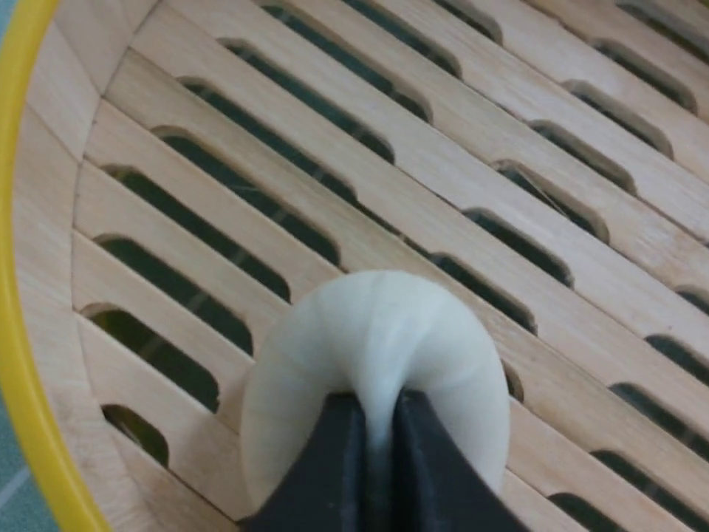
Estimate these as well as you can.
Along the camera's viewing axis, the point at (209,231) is 157 mm out.
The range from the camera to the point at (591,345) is 153 mm.
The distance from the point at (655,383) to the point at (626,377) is 7 mm.
